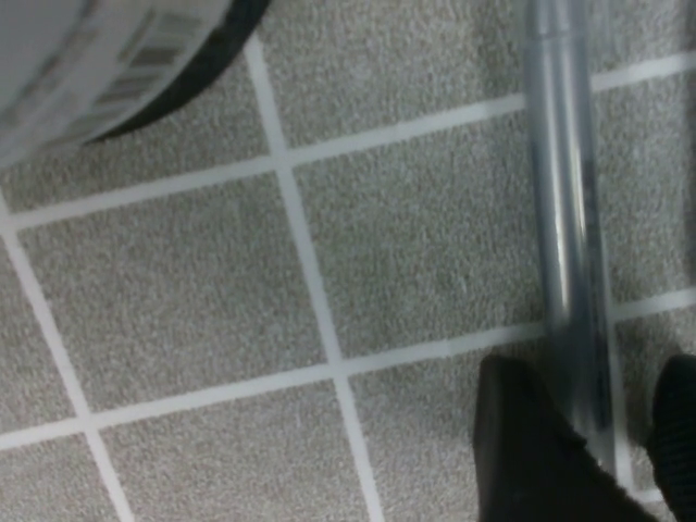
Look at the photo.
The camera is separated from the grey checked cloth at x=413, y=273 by 11.3 centimetres.
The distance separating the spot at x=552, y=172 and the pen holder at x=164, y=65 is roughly 6.4 centimetres.
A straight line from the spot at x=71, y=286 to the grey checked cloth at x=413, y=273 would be 5.9 centimetres long.
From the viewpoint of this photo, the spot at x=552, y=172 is 10.5 centimetres away.
